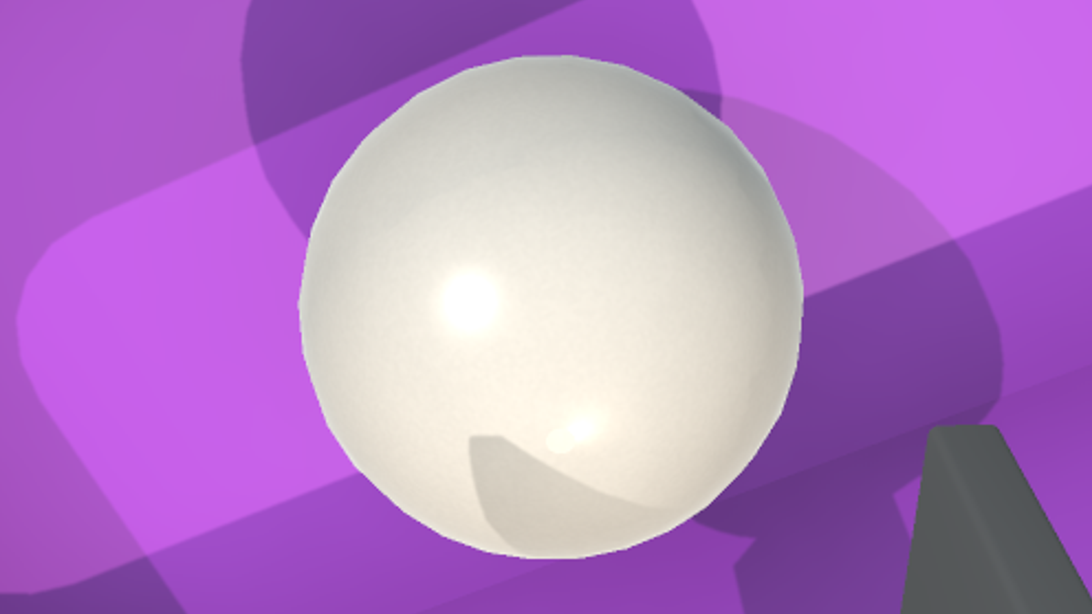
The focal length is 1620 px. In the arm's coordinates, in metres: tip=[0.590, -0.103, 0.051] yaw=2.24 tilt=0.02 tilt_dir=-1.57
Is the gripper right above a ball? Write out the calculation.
Ball: pixel (551, 307)
Going straight down, the gripper lands at: (400, 26)
Error right in the picture ≈ 0.019 m
Error up in the picture ≈ -0.014 m
Picture right, in the arm's axes = (cos(yaw), sin(yaw)) = (cos(2.24), sin(2.24)) = (-0.620, 0.784)
Picture up, in the arm's axes = (-sin(yaw), cos(yaw)) = (-0.784, -0.620)
Move = error right × picture right + error up × picture up = 0.019 × (-0.620, 0.784) + (-0.014) × (-0.784, -0.620) = (-0.001, 0.024) m
New position = tip + move = (0.590, -0.103) + (-0.001, 0.024) = (0.589, -0.079) m
Length of the move = √((-0.001)² + 0.024²) = 0.024 m
Lined up (within 0.02 m)? 0.024 ≥ 0.02, so no
